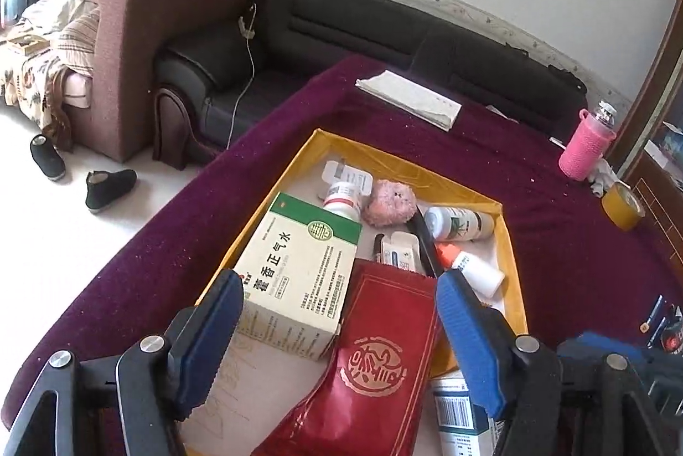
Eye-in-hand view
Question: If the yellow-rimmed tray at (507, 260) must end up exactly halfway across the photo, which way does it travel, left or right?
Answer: left

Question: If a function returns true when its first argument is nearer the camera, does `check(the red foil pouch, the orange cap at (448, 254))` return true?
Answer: yes

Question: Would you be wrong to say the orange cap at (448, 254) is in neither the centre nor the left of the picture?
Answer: no

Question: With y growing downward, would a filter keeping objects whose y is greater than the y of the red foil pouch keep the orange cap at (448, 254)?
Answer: no

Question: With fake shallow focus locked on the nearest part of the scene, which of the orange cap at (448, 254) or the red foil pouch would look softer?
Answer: the orange cap

